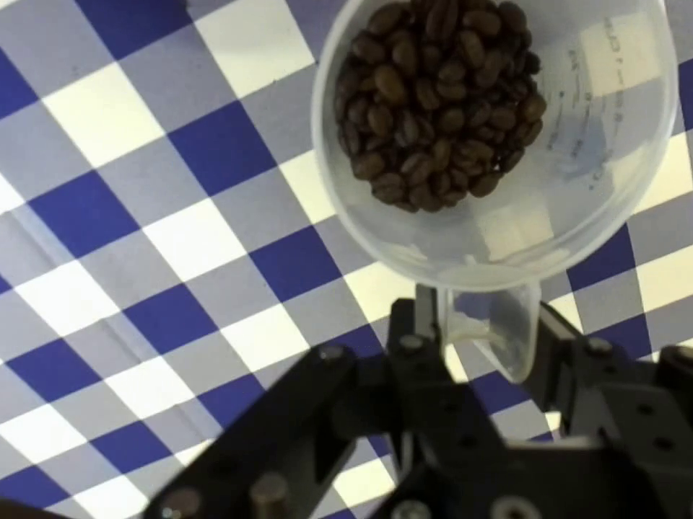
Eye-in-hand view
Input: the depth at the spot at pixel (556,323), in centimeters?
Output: Estimated at 13.9cm.
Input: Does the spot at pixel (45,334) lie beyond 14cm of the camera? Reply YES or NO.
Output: YES
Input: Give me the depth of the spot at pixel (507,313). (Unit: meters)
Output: The camera is 0.150m from the spot at pixel (507,313).
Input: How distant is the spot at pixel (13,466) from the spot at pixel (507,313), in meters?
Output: Roughly 0.398m.
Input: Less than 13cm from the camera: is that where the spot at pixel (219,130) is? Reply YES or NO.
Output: NO
